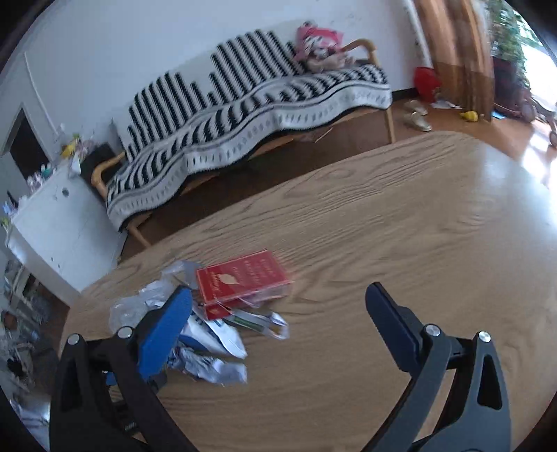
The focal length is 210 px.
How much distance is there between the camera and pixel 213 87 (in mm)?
1089

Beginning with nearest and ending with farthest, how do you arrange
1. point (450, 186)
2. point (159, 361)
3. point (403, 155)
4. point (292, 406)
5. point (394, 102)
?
point (159, 361), point (292, 406), point (450, 186), point (403, 155), point (394, 102)

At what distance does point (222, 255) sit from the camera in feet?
0.960

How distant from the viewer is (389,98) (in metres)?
0.824

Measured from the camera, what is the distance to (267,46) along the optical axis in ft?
3.303

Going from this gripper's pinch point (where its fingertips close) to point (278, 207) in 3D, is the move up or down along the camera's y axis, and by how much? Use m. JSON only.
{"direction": "up", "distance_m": 0.067}

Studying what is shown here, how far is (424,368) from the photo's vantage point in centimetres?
4.5

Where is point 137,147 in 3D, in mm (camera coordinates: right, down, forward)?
(-991, -554, 1156)

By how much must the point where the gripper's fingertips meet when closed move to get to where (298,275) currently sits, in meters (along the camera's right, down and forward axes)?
(0.018, 0.016, 0.101)

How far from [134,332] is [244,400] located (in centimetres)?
14.9

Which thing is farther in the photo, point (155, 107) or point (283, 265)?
point (155, 107)

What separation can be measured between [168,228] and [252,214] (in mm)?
1243

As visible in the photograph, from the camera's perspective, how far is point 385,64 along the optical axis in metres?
1.292

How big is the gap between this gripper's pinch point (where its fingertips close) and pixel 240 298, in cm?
7.6

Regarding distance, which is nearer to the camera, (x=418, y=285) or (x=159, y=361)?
(x=159, y=361)

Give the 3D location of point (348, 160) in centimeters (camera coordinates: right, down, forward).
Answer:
(11.6, -11.4, 34.3)

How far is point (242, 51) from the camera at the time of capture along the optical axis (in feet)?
3.312

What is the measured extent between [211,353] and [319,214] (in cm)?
21.2

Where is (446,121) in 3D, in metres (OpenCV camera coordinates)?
(1.239, -0.791, 1.090)

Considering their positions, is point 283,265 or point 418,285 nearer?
point 418,285

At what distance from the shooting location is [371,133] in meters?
1.299

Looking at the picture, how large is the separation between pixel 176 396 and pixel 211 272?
0.525 feet

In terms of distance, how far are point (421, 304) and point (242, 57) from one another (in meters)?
1.492

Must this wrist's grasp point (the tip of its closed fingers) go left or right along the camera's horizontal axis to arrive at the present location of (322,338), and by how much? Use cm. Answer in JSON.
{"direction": "right", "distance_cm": 3.7}

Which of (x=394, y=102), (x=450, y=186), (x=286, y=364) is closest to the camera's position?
(x=286, y=364)

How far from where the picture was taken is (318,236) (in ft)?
0.845

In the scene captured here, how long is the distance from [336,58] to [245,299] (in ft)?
4.125
